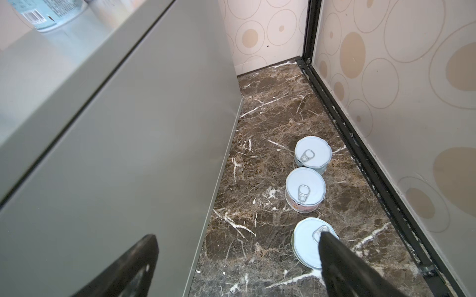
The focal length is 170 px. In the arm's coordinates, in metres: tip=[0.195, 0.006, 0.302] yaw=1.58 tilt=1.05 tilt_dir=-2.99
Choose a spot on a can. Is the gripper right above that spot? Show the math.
Can: at (306, 234)
Spot straight below the gripper: (270, 255)
Gap right in the image ≈ 0.070 m
Gap up in the image ≈ 0.028 m
Image right, in the arm's axes = (cos(yaw), sin(yaw)) = (cos(1.58), sin(1.58)) = (-0.009, 1.000)
Image up, in the arm's axes = (-sin(yaw), cos(yaw)) = (-1.000, -0.009)
Move = gap right * image right + gap up * image up = 0.070 * (-0.009, 1.000) + 0.028 * (-1.000, -0.009) = (-0.029, 0.070) m
New position = tip + move = (0.195, 0.006) + (-0.029, 0.070) = (0.166, 0.076) m
Distance to move = sqrt((-0.029)^2 + 0.070^2) = 0.076 m
Lined up (within 0.02 m)? 0.076 >= 0.02, so no
